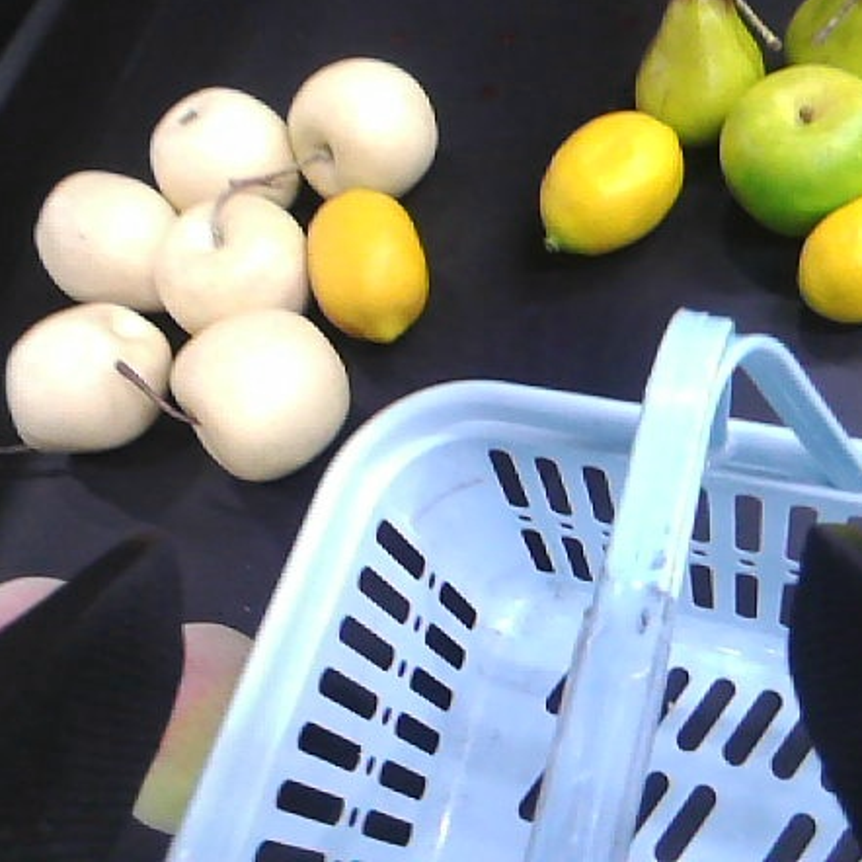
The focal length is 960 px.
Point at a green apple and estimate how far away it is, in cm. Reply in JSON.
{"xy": [808, 141], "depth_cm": 45.4}
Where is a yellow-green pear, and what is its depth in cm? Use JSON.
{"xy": [859, 24], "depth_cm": 48.3}
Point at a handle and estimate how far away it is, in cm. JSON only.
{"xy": [613, 697], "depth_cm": 16.5}
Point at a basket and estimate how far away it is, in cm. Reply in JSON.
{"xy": [504, 535], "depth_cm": 38.7}
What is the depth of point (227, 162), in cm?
54.5
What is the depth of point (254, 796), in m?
0.28
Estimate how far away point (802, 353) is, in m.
0.47
